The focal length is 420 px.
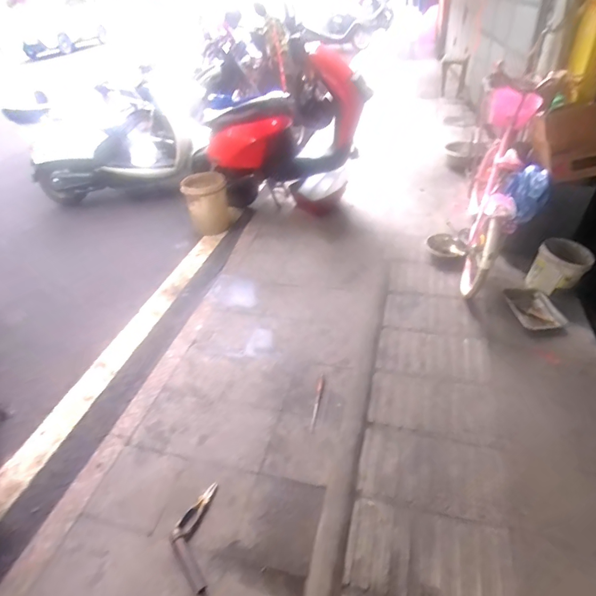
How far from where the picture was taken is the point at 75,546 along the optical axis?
1372 millimetres

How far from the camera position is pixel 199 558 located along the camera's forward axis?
53.29 inches

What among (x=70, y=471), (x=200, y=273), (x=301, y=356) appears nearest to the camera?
(x=70, y=471)

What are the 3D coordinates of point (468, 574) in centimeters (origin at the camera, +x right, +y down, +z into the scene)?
(52.6, 85.2, 128.4)

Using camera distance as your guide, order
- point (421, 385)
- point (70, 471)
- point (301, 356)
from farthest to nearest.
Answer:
point (301, 356)
point (421, 385)
point (70, 471)

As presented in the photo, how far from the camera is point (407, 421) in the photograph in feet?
5.626

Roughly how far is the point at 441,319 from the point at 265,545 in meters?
1.315

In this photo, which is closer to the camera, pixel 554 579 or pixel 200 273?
pixel 554 579

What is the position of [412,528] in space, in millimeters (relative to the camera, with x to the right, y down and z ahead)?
(382, 771, 1393)

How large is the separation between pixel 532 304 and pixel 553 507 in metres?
1.026

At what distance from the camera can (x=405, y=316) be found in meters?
2.182

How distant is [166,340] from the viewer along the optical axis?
2098mm

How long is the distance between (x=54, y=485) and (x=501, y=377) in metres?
1.852

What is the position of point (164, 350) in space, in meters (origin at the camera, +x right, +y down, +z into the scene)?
(-0.653, 0.258, 2.047)

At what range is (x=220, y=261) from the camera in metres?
2.630

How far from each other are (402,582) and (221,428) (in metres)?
0.850

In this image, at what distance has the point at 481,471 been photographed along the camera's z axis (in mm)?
1522

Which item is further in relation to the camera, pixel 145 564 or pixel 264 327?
pixel 264 327

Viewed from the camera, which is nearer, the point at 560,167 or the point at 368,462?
the point at 368,462

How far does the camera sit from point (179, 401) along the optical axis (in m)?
1.816

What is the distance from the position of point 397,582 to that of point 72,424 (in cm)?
138.7

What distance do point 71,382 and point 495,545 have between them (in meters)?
1.952

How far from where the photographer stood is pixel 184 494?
150.7 cm
